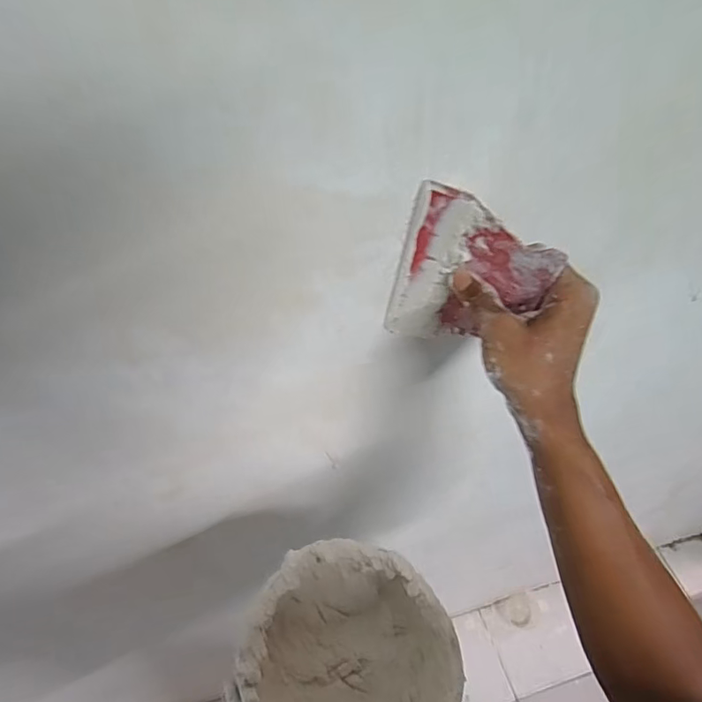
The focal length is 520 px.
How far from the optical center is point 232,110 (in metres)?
0.278

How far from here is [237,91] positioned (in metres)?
0.272

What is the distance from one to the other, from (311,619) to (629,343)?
112.6 centimetres

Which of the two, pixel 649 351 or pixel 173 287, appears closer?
pixel 173 287

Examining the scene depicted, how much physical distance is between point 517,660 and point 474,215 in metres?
1.238

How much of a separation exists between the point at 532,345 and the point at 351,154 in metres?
0.157

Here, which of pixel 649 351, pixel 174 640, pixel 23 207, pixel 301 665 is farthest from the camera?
pixel 649 351

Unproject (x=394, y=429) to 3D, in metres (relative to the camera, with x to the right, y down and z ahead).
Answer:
(0.046, 0.085, 0.539)

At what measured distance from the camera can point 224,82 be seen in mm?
269

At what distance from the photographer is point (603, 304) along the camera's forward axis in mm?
1280

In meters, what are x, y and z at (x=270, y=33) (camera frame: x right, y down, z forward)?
(-0.036, -0.142, 0.261)

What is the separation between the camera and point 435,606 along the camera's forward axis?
436mm

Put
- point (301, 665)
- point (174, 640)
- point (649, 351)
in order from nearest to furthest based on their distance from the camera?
point (301, 665)
point (174, 640)
point (649, 351)

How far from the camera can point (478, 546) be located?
129.9 cm

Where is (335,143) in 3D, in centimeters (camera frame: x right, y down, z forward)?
(-0.8, -11.3, 30.7)

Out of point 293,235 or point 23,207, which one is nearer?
point 23,207

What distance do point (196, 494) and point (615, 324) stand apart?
114.0 centimetres

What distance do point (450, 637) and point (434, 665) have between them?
0.056m

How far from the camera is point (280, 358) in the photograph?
0.416 meters

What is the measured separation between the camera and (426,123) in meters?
0.315

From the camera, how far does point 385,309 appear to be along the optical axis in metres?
0.404

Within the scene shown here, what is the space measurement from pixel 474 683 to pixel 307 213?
1.273 metres
